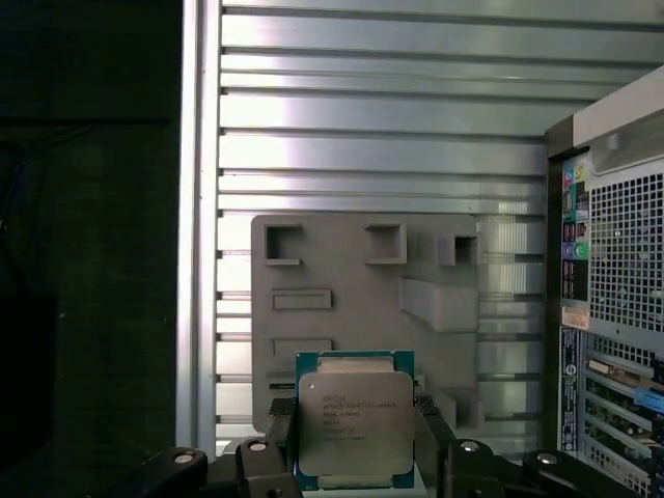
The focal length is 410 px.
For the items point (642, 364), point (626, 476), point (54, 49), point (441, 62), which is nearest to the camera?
point (642, 364)

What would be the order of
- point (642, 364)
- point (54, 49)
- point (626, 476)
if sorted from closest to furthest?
point (642, 364) < point (626, 476) < point (54, 49)

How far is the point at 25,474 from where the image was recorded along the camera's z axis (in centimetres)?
119.1

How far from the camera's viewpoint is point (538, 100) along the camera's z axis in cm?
41.3

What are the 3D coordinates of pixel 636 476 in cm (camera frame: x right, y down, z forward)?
(24.0, 17.5, 31.9)

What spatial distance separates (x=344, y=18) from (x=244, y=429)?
415mm

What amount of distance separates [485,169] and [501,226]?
59 mm

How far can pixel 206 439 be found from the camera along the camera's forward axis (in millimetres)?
396

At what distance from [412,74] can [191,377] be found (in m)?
0.37

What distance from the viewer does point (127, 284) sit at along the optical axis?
1.21 metres

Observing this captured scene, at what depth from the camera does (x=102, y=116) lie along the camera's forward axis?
3.941 ft

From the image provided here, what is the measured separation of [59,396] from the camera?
1.19 meters

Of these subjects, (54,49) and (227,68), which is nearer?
(227,68)

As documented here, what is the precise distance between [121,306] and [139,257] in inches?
5.97

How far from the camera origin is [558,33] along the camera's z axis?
414 millimetres

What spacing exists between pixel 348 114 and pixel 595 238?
24.9cm

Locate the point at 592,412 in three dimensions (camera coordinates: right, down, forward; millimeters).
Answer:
(241, 146, 374)

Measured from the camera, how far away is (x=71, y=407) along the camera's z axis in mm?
1192

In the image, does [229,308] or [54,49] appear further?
[54,49]

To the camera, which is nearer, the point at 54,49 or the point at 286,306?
the point at 286,306

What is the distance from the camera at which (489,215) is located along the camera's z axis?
41.1 cm

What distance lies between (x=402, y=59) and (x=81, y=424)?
131.9cm

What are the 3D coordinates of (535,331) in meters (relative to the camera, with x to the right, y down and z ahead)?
(0.207, 0.079, 0.412)
